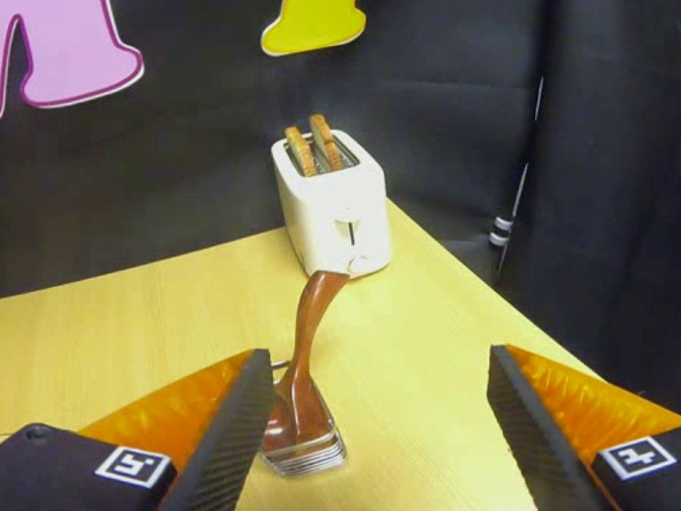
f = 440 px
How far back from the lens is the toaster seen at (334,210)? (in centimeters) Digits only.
52.5
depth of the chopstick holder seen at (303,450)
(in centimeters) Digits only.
32.8
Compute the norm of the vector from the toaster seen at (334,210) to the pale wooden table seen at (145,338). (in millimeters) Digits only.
320
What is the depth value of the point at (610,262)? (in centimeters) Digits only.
62.7
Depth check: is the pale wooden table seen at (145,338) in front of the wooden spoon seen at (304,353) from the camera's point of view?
Nope
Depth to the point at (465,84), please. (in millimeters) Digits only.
622
